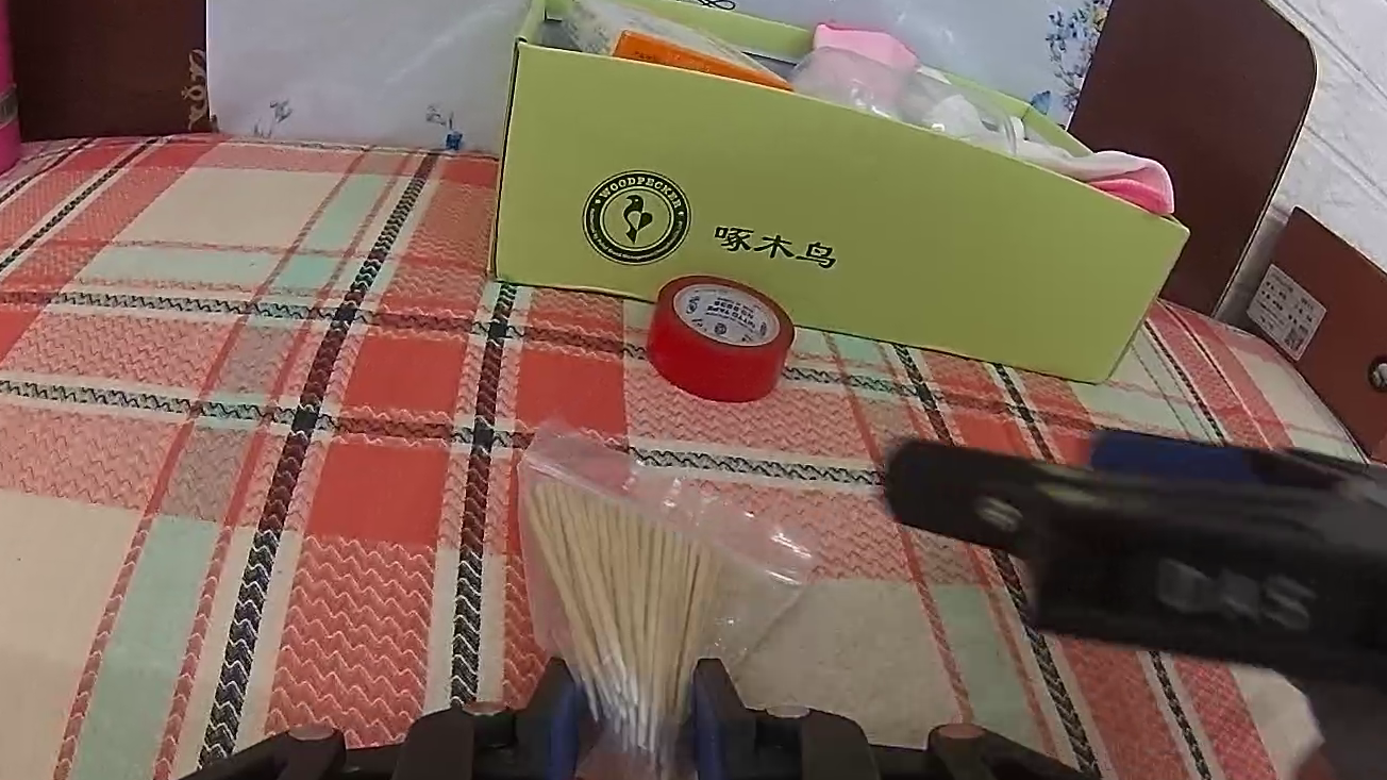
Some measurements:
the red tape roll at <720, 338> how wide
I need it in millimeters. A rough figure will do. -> It measures about 45 mm.
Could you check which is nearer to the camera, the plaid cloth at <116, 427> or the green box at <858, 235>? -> It looks like the plaid cloth is nearer.
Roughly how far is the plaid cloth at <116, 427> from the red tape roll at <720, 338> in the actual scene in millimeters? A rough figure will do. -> Roughly 182 mm.
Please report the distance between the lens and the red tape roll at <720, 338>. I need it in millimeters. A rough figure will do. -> Looks like 239 mm.
